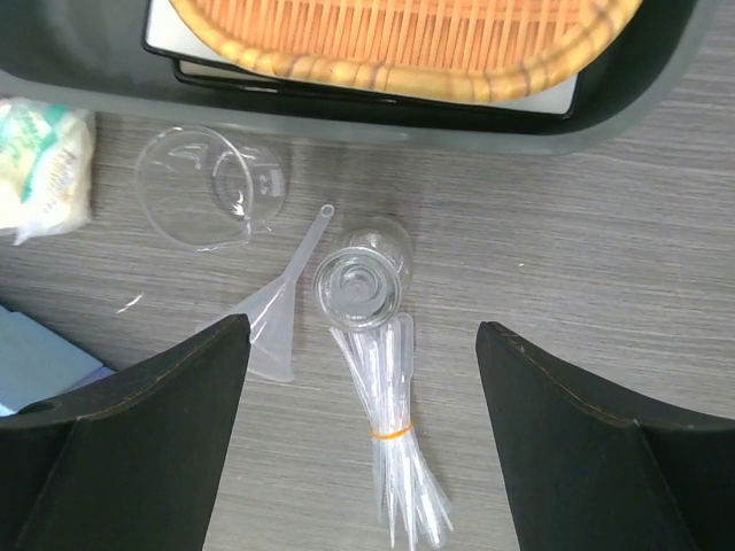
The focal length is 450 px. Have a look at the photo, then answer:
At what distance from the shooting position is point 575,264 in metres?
0.265

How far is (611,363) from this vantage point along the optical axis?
0.905ft

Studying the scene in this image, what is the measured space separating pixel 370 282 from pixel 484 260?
10.6 centimetres

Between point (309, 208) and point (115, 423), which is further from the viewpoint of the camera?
point (309, 208)

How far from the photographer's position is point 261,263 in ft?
0.937

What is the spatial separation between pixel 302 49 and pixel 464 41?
66mm

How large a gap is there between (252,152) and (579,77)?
0.555ft

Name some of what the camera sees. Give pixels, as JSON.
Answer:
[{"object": "wide clear beaker", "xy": [210, 199]}, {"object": "smaller clear beaker", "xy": [363, 281]}, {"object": "clear pipettes", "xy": [396, 471]}, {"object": "clear funnel", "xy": [272, 331]}, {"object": "orange band", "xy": [389, 433]}]

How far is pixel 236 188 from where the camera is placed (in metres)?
0.276

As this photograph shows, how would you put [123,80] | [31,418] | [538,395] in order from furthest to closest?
[123,80], [538,395], [31,418]

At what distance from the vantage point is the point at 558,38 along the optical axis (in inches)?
6.70

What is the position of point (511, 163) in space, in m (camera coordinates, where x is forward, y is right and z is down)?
(0.255, 0.081, -0.063)

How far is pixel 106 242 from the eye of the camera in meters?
0.294

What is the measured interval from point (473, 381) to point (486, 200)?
0.115 meters

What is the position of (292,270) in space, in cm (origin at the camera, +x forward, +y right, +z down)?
(26.9, -4.6, -0.3)

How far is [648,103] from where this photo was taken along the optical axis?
0.604 ft

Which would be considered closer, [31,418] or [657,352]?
[31,418]

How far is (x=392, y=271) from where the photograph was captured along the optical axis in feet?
0.616
